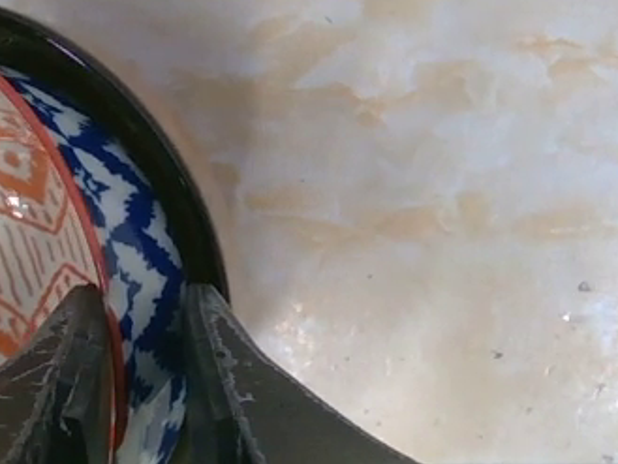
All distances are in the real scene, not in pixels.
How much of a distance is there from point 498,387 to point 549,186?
5.2 cm

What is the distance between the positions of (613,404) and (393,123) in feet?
0.28

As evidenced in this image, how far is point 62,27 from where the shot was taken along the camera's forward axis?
208 mm

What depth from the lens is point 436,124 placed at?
203 millimetres

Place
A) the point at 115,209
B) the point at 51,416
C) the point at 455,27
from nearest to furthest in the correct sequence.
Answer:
the point at 51,416 < the point at 115,209 < the point at 455,27

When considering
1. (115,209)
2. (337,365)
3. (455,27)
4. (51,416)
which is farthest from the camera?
(337,365)

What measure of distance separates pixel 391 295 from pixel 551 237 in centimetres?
4.0

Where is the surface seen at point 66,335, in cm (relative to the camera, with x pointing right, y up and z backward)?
(-3.3, -1.4, -10.9)

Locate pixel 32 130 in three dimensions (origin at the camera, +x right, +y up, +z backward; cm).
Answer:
(-5.4, 2.0, -15.2)

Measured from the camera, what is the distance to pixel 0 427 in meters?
0.08

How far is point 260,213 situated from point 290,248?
0.47 inches

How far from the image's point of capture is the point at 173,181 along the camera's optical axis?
0.483 feet

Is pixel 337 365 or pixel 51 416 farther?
pixel 337 365

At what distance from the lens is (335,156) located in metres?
0.21

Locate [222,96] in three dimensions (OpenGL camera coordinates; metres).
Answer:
(-0.023, 0.035, -0.207)

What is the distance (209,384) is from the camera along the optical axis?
97 mm

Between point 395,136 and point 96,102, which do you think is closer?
point 96,102

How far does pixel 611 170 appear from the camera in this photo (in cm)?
20.0

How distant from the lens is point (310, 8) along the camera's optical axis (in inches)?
7.87

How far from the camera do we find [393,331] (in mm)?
215

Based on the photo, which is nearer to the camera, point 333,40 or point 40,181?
point 40,181
